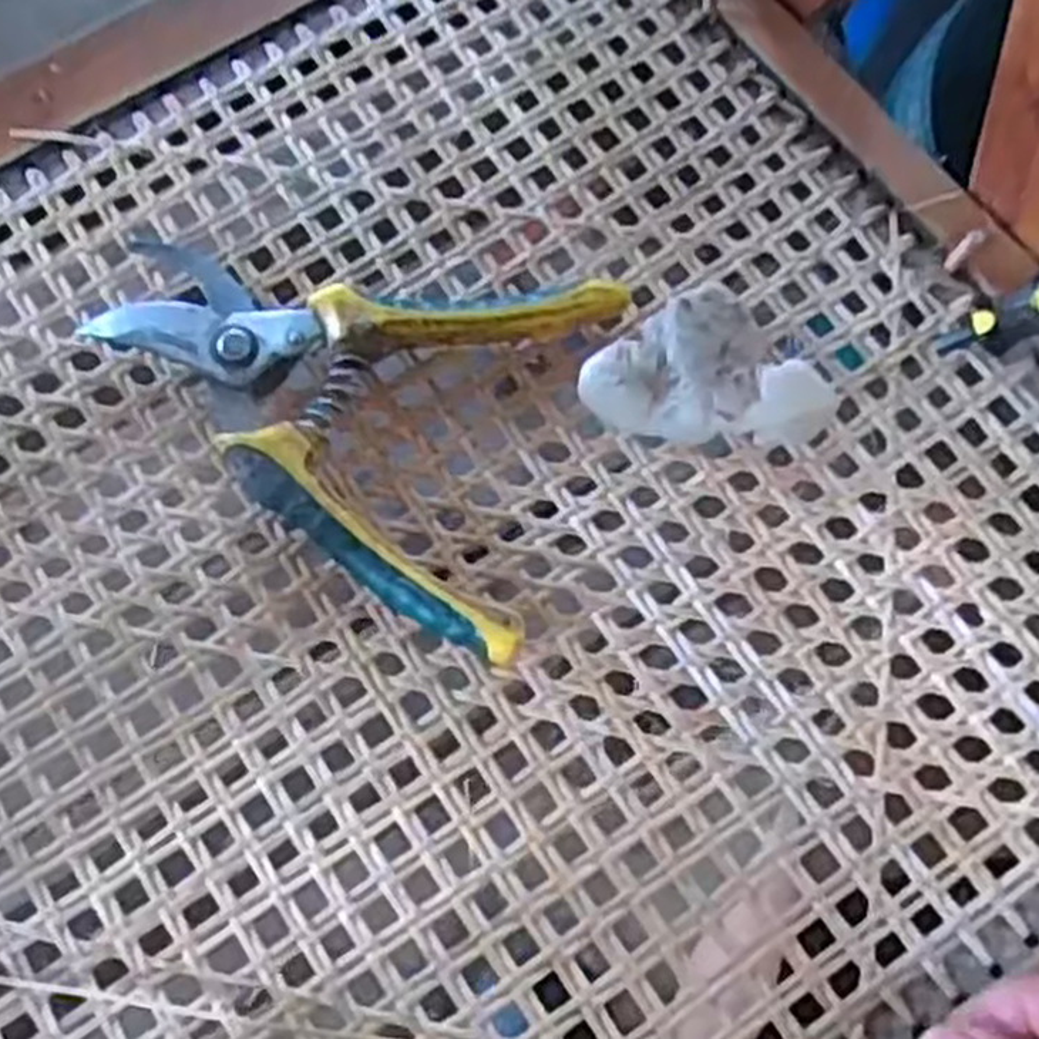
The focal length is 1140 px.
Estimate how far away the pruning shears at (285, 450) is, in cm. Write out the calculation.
Opposite edges: (132, 242), (511, 662)
Actual span across the line of sight ~ 19.3 cm
Apparent span = sqrt((511 - 132)**2 + (662 - 242)**2) = 566 px
Depth = focal length * actual span / apparent span = 1140 * 19.3 / 566 = 38.9 cm
